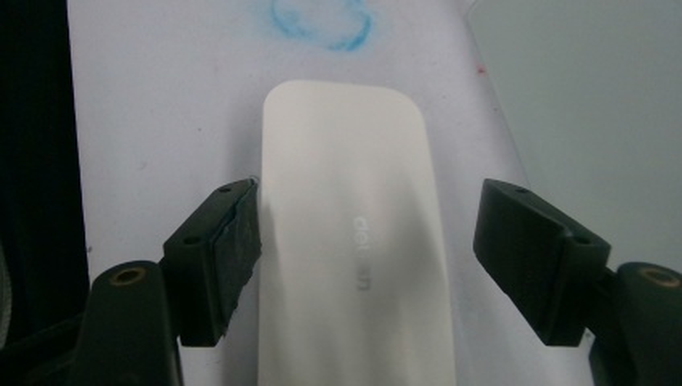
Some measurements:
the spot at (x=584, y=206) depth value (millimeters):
147
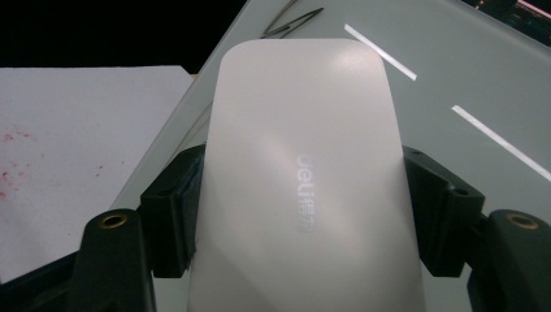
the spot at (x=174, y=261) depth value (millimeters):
71
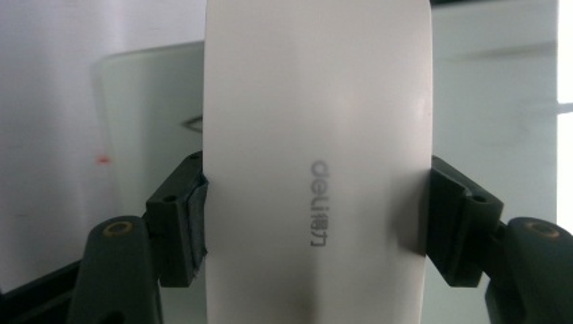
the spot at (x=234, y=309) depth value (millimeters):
84
